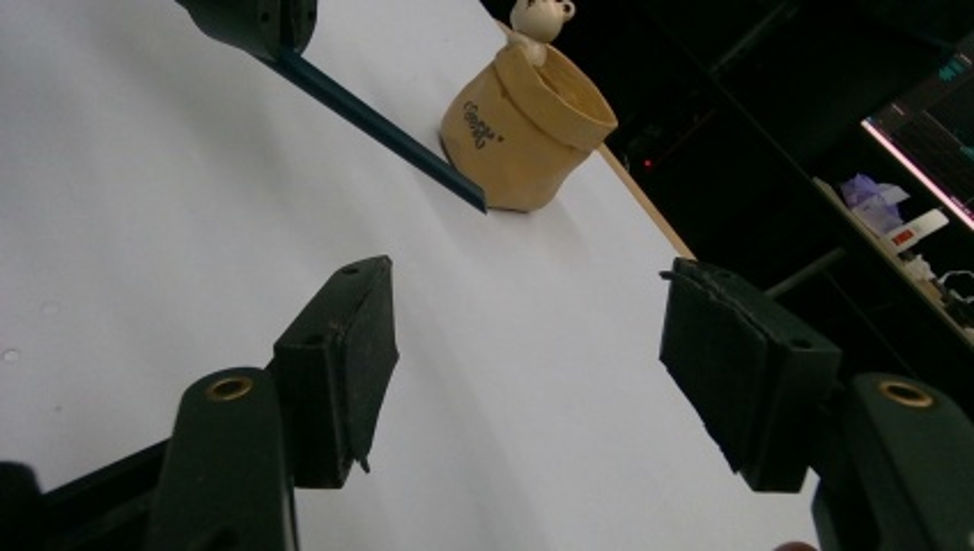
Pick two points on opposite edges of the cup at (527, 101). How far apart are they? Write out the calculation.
True size ≈ 7.6 cm
Opposite edges: (487, 64), (587, 156)
Size in the image = √((587 − 487)² + (156 − 64)²) = 136 px
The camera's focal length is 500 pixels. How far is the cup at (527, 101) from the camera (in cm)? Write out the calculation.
Depth = focal length × true size ÷ size in the image = 500 × 7.6 ÷ 136 = 27.9 cm
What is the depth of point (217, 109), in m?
0.214
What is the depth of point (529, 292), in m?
0.268
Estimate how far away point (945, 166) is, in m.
1.266
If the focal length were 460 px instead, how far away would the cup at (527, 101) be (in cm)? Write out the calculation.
Depth = focal length × true size ÷ size in the image = 460 × 7.6 ÷ 136 = 25.7 cm
